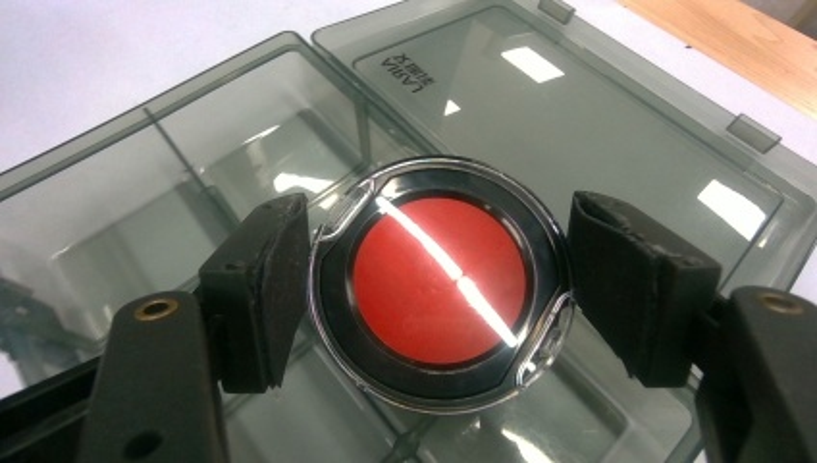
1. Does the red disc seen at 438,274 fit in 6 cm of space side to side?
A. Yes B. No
A
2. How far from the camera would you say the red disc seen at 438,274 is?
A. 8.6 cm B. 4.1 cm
A
